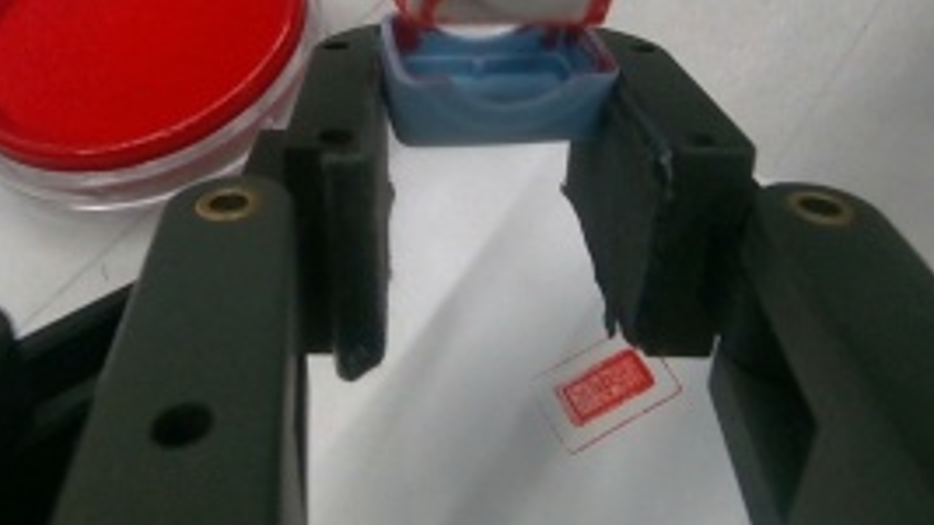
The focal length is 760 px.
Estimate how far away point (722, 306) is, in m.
0.082
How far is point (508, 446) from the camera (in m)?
0.121
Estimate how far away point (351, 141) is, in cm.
8.1
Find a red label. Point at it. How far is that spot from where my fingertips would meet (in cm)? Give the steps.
Where the fingertips would meet: pixel (464, 132), depth ≈ 10.8 cm
Red label: pixel (617, 379), depth ≈ 12.5 cm
Ahead = object depth − fingertip depth = 12.5 − 10.8 = 1.7 cm
Right of the fingertips ≈ 2.6 cm
Down from the fingertips ≈ 4.0 cm
Straight-line distance = √(ahead² + right² + down²) = √(1.7² + 2.6² + 4.0²) = 5.1 cm
